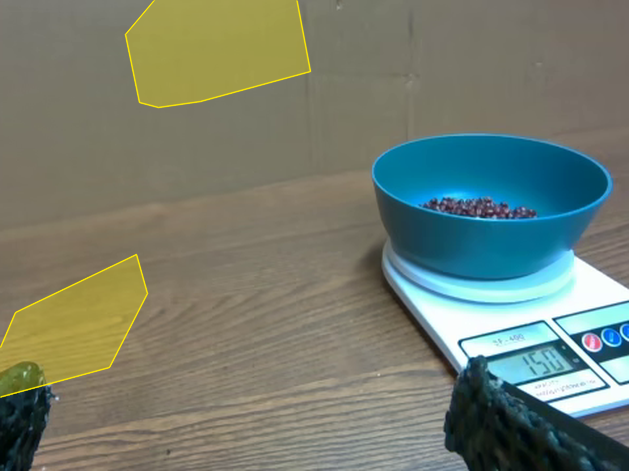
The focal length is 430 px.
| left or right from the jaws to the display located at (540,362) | right |
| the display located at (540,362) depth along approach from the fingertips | 14.0 cm |
